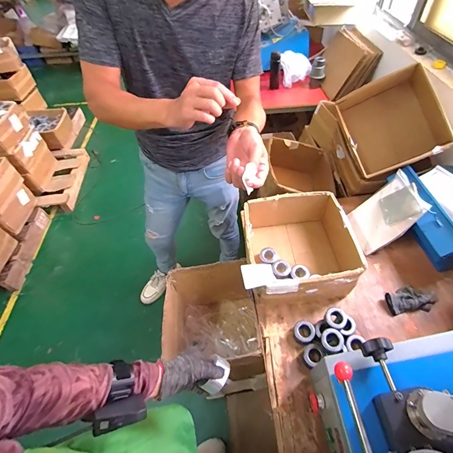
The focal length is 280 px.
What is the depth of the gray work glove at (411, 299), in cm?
90.4
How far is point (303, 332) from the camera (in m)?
0.823
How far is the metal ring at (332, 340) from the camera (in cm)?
78.1
